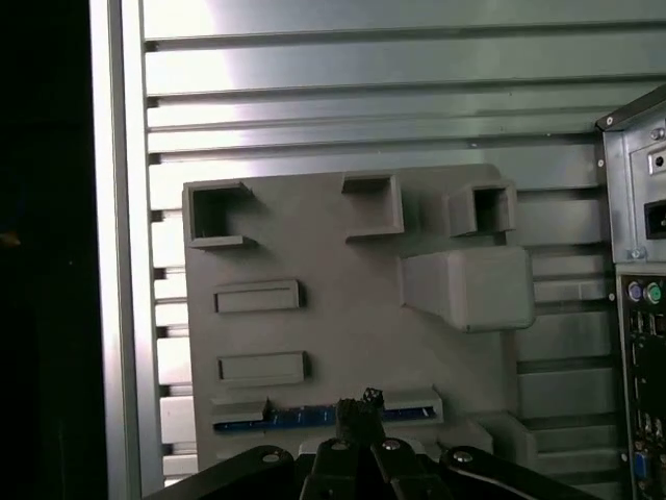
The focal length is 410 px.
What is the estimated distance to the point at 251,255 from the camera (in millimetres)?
276

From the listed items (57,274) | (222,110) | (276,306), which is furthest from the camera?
(57,274)

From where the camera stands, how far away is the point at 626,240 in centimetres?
27.6

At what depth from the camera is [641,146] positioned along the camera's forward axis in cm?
26.8

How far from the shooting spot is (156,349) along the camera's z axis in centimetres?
28.1

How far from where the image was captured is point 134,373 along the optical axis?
0.922 ft

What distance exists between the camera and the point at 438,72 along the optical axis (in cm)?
28.9

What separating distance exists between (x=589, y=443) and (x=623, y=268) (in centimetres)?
12.4

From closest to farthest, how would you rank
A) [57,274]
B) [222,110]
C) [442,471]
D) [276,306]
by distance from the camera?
[442,471]
[276,306]
[222,110]
[57,274]

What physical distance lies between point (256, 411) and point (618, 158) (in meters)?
0.293

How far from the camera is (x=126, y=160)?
286 mm

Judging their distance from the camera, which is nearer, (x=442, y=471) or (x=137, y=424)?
(x=442, y=471)

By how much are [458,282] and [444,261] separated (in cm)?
1.1

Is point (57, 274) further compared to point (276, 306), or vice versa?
point (57, 274)

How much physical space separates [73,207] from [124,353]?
3.244ft

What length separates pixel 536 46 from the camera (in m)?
0.292

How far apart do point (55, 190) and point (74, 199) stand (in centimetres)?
5.7

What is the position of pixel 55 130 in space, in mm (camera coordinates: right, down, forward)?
(-739, -335, 1092)

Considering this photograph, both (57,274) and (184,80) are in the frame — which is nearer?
(184,80)

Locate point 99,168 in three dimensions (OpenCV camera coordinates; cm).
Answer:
(-16.0, -6.0, 28.2)

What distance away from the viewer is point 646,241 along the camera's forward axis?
26.6 centimetres

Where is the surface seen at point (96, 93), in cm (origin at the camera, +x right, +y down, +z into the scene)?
(-16.4, -11.3, 28.4)

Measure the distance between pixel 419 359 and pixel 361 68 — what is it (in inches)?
8.09
